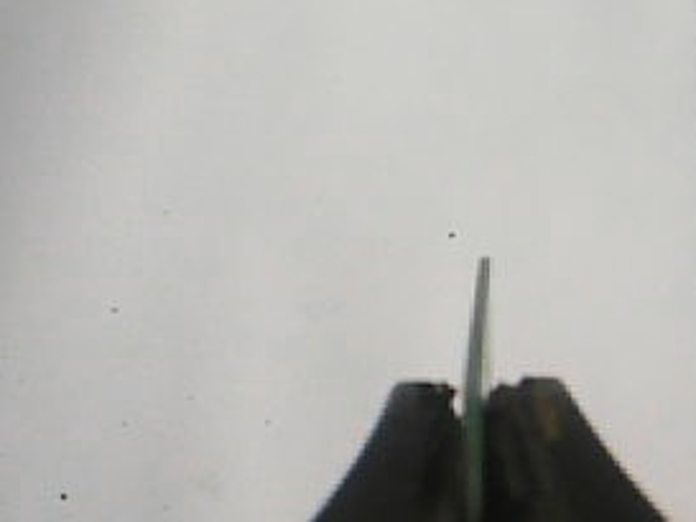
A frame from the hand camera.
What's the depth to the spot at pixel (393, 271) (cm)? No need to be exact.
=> Looks like 34 cm.
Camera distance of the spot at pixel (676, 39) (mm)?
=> Approximately 408 mm.
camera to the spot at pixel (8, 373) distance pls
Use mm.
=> 308 mm from the camera.
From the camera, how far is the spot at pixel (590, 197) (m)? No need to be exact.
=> 0.37 m, roughly.
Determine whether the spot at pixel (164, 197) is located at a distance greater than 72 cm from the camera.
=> No.
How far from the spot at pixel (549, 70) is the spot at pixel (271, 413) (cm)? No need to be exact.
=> Roughly 15 cm.
